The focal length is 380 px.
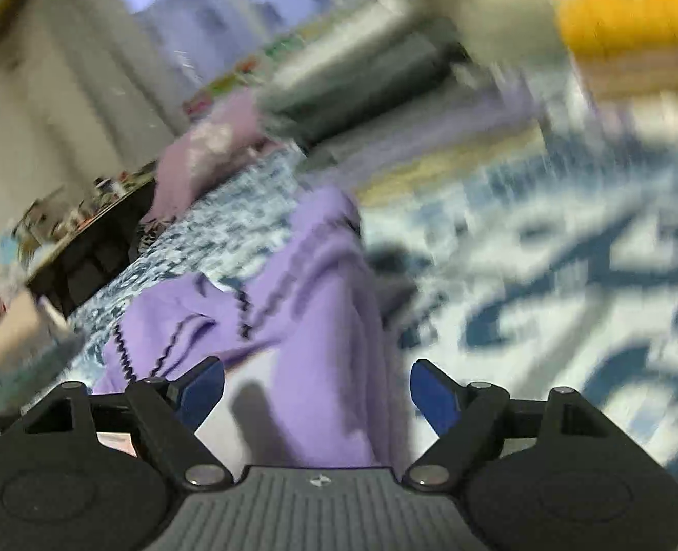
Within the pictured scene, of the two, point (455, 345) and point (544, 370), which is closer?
point (544, 370)

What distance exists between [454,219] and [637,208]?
0.144m

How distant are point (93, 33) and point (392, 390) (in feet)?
7.067

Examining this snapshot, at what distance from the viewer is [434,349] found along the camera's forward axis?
0.621 ft

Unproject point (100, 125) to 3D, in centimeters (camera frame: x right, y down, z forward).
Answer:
(-126.5, -80.6, 164.8)

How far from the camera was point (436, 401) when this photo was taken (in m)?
0.100

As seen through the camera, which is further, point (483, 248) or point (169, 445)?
point (483, 248)

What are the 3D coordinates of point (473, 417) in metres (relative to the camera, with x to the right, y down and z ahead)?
(0.029, 0.030, 0.074)

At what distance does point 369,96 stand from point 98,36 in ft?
6.292

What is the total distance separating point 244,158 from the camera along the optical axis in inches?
46.72

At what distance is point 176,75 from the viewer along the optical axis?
5.060 feet

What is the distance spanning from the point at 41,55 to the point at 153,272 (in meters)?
2.070

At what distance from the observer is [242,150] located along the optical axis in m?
1.169

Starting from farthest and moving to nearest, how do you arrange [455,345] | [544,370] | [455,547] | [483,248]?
[483,248]
[455,345]
[544,370]
[455,547]

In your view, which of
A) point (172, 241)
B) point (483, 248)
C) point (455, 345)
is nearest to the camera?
point (455, 345)

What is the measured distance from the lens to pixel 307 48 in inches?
13.20

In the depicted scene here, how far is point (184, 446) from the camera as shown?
2.46 inches

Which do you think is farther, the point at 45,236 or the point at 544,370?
the point at 45,236

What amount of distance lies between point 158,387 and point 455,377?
0.423ft

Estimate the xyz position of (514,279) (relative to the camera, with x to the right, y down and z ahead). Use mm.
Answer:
(99, 2, 200)

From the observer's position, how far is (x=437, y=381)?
0.332 ft

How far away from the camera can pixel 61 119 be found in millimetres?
1727

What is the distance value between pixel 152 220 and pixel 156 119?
0.518 meters
